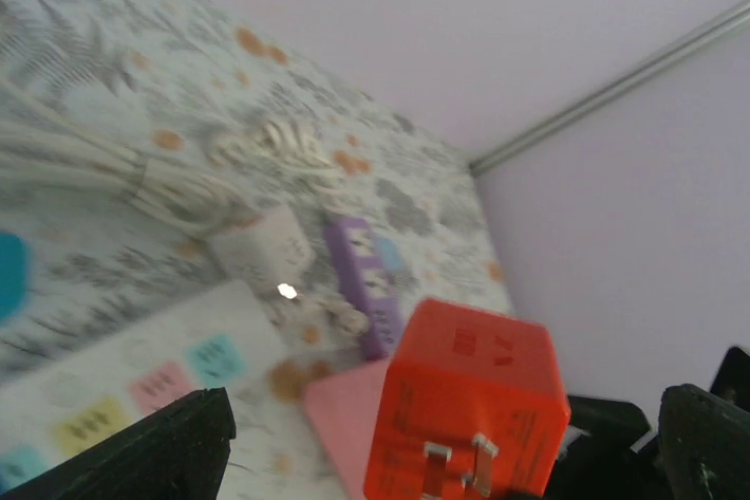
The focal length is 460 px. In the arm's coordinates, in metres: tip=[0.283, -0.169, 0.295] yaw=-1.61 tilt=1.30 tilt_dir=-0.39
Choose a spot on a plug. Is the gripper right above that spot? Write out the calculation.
Plug: pixel (469, 400)
Spot straight below the gripper: below the picture
Gap right in the picture ≈ 0.044 m
Gap up in the picture ≈ 0.022 m
Picture right, in the arm's axes = (cos(yaw), sin(yaw)) = (cos(-1.61), sin(-1.61)) = (-0.039, -0.999)
Picture up, in the arm's axes = (-sin(yaw), cos(yaw)) = (0.999, -0.039)
Move = gap right · picture right + gap up · picture up = 0.044 · (-0.039, -0.999) + 0.022 · (0.999, -0.039) = (0.020, -0.045) m
Goal = tip + move = (0.283, -0.169) + (0.020, -0.045) = (0.303, -0.214) m
Distance to move = √(0.020² + (-0.045)²) = 0.049 m
Lined up (within 0.02 m)? 0.049 ≥ 0.02, so no
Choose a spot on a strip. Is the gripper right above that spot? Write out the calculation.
Strip: pixel (131, 372)
Spot straight below the gripper: below the picture
Gap right in the picture ≈ 0.012 m
Gap up in the picture ≈ 0.086 m
Picture right, in the arm's axes = (cos(yaw), sin(yaw)) = (cos(-1.61), sin(-1.61)) = (-0.039, -0.999)
Picture up, in the arm's axes = (-sin(yaw), cos(yaw)) = (0.999, -0.039)
Move = gap right · picture right + gap up · picture up = 0.012 · (-0.039, -0.999) + 0.086 · (0.999, -0.039) = (0.085, -0.015) m
Goal = tip + move = (0.283, -0.169) + (0.085, -0.015) = (0.368, -0.184) m
Distance to move = √(0.085² + (-0.015)²) = 0.086 m
Lined up (within 0.02 m)? 0.086 ≥ 0.02, so no
